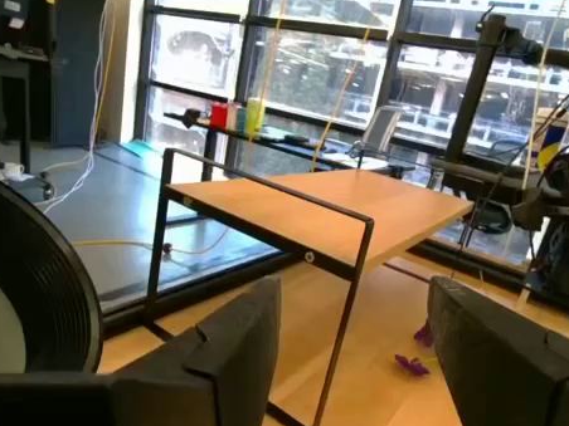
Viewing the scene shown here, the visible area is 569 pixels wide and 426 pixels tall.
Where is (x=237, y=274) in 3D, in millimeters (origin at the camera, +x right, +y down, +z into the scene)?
(-58, 76, 508)

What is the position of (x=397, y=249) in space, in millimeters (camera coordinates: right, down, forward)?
(89, 29, 318)

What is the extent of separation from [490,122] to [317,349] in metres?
2.85

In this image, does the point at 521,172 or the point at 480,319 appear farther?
the point at 521,172

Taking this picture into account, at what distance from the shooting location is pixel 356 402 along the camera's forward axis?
1.133 ft

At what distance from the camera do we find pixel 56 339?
183mm

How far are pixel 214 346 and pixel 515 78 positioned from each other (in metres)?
3.17

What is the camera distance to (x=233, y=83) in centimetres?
365.9

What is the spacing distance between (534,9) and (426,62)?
0.81 metres

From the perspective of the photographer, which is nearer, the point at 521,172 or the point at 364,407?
the point at 364,407

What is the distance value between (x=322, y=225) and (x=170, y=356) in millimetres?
265

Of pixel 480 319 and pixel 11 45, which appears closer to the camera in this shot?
pixel 480 319

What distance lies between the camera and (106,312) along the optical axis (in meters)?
0.38

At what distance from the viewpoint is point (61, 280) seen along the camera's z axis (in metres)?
0.19

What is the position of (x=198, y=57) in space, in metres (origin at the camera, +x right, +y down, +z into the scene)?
(-0.783, -1.426, 3.799)

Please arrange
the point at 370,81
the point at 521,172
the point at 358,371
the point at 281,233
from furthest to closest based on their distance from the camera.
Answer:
the point at 370,81
the point at 521,172
the point at 358,371
the point at 281,233

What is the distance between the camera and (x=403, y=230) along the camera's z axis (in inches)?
14.07

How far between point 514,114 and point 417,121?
2.287 feet

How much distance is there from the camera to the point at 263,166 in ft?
8.75

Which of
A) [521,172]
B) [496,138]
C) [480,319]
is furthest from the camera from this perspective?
[496,138]

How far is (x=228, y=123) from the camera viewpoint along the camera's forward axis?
7.777ft

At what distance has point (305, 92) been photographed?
3.49 meters

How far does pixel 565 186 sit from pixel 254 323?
59.9cm
